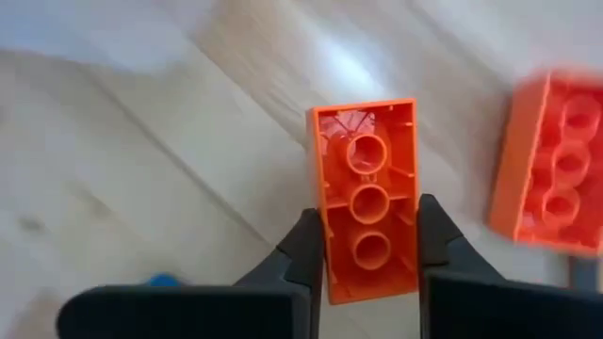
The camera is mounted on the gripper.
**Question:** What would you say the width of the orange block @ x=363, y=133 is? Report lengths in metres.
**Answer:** 0.030

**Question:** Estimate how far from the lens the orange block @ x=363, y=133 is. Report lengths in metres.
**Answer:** 0.095

